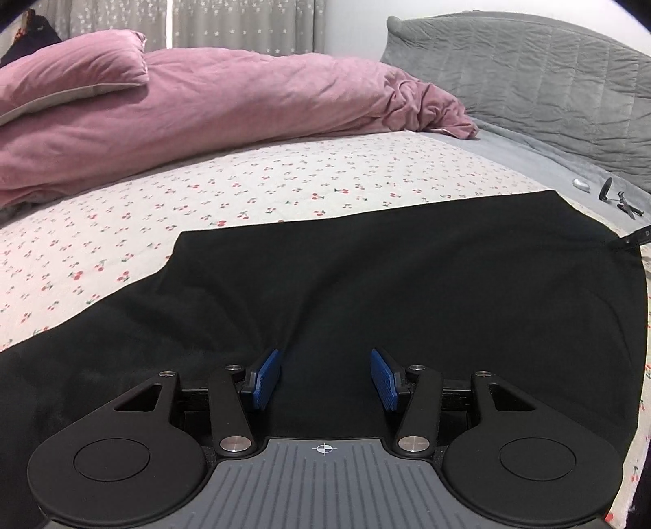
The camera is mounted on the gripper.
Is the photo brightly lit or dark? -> Brightly lit
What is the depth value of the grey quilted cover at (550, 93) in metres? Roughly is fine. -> 0.73 m.
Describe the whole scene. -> A gripper with two dark, rounded jaws and blue tips reaches over a bed, where a black cloth lies spread out on a white sheet with a small red print. A pink duvet and a pink pillow are further back, with a grey quilted headboard or cover to the right. Patterned grey curtains hang in the background.
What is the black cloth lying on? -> The printed bedsheet
